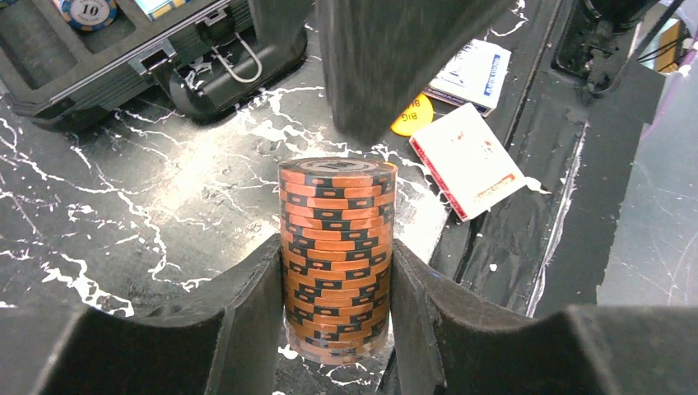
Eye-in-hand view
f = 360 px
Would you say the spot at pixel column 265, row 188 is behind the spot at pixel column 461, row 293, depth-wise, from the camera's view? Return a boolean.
True

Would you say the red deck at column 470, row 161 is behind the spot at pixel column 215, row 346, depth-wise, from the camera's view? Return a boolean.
True

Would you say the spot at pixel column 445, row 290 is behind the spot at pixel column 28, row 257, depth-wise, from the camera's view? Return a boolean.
False

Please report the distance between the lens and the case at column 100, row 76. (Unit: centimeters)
I'd estimate 27.2 cm.

